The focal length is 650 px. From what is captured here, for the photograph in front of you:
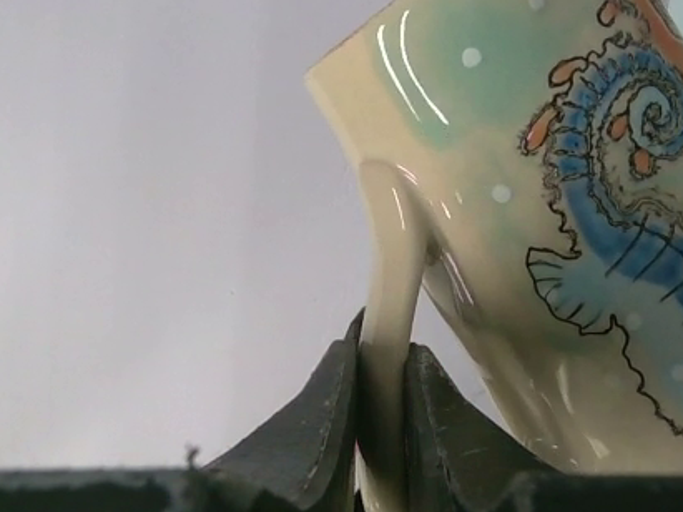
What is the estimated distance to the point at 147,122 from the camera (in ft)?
2.361

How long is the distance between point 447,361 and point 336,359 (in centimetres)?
72.2

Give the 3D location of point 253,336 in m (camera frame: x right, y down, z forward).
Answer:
(-0.104, 0.097, 0.782)

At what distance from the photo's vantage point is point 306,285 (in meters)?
0.779

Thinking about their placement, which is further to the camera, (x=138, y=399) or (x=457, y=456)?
(x=138, y=399)

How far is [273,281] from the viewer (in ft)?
2.535

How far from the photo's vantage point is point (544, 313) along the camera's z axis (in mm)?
135

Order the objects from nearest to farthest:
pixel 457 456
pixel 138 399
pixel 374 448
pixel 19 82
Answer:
pixel 457 456 → pixel 374 448 → pixel 19 82 → pixel 138 399

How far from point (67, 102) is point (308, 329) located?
361 millimetres

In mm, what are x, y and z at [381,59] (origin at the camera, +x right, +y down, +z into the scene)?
(8, -41, 136)

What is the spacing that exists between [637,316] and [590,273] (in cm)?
1.4

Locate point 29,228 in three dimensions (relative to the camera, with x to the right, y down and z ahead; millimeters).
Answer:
(-335, -29, 723)

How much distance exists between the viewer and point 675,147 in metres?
0.135

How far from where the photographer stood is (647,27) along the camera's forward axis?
13.5cm

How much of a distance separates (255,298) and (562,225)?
2.165ft

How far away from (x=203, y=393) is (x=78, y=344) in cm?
15.0

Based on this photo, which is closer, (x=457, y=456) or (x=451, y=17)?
(x=457, y=456)

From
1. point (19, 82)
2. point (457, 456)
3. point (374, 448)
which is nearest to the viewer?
point (457, 456)

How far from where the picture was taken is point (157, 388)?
77.6 centimetres

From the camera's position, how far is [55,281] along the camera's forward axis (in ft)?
2.421

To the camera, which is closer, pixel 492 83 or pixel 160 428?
pixel 492 83

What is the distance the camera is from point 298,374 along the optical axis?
2.619ft

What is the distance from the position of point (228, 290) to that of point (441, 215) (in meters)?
0.650
